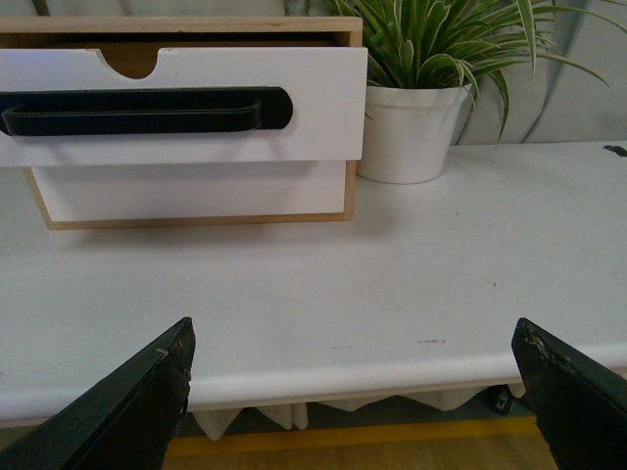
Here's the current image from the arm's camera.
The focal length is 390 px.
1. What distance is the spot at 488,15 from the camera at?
18.7 in
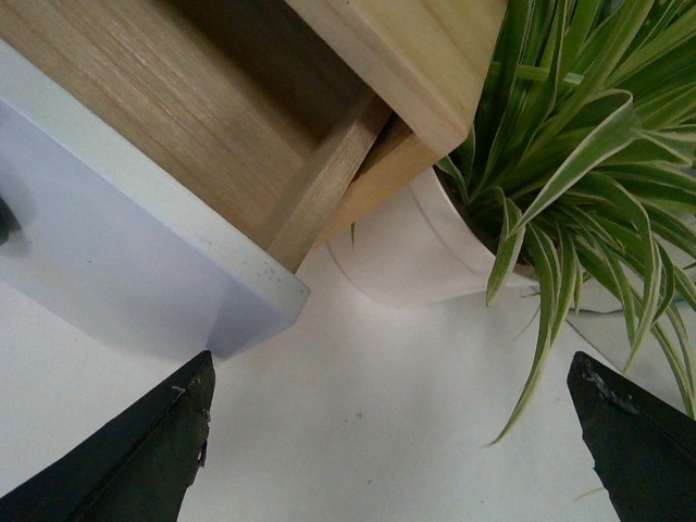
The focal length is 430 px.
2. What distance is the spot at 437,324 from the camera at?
16.1 in
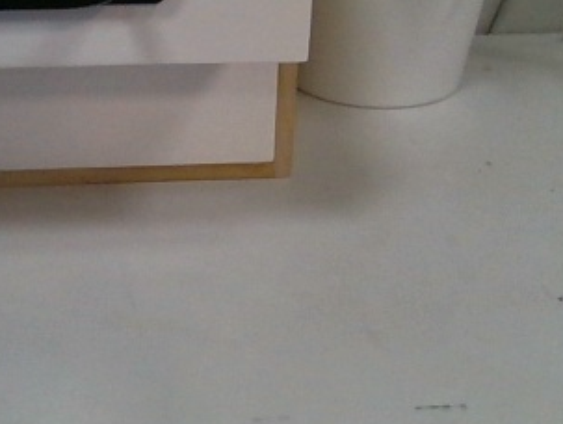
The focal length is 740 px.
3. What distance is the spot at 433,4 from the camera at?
20.3 in
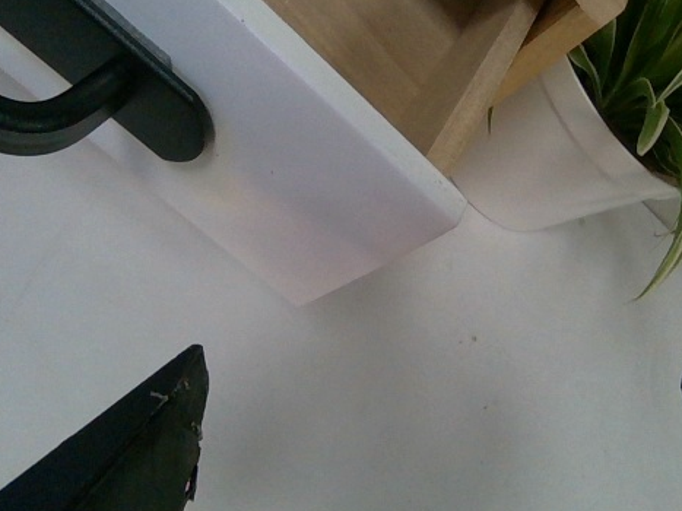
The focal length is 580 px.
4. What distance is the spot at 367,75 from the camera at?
9.1 in
